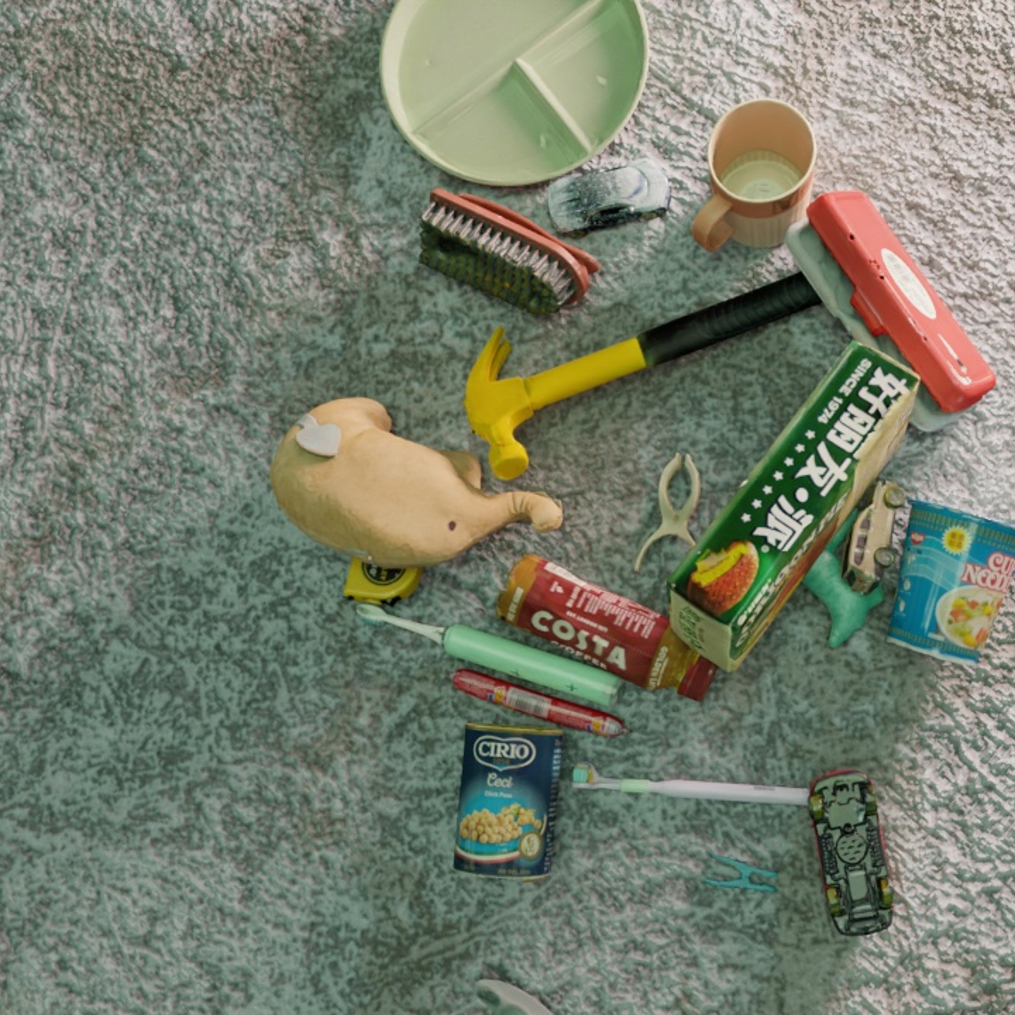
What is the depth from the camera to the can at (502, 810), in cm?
97.9
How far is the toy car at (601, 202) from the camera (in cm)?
107.0
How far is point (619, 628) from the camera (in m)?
0.972
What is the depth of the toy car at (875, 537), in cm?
98.9
